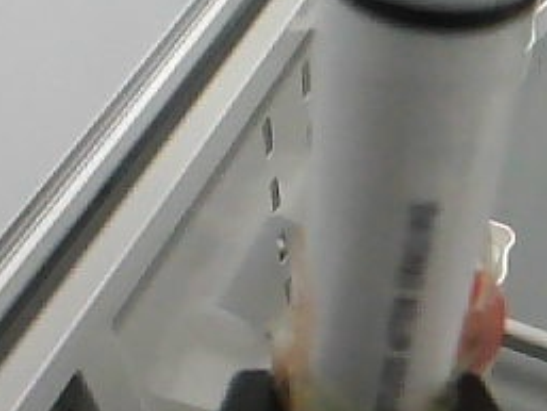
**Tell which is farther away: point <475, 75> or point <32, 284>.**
point <32, 284>

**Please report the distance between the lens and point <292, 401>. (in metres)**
0.101

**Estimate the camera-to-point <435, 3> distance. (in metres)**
0.064

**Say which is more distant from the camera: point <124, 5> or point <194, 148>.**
point <194, 148>

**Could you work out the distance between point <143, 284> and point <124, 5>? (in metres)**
0.120

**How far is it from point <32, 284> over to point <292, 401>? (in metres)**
0.242

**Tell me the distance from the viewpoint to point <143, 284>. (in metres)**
0.399

